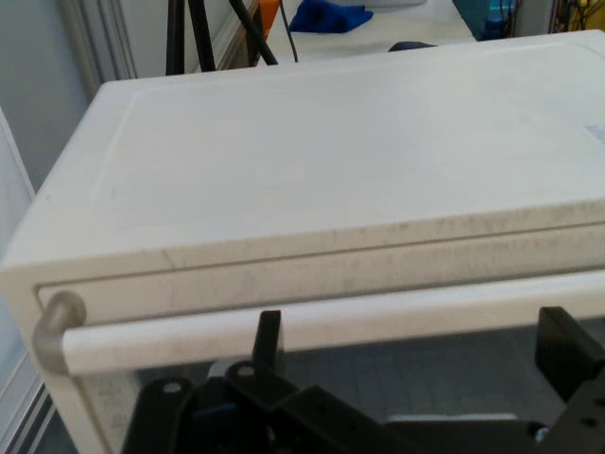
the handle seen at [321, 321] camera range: 289 mm
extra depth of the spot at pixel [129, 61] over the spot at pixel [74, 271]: 853 mm
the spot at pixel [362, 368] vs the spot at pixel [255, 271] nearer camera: The spot at pixel [255, 271]
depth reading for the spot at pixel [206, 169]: 397 mm
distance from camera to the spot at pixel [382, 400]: 551 mm
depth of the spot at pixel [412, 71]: 532 mm
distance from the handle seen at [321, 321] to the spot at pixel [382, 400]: 296 mm
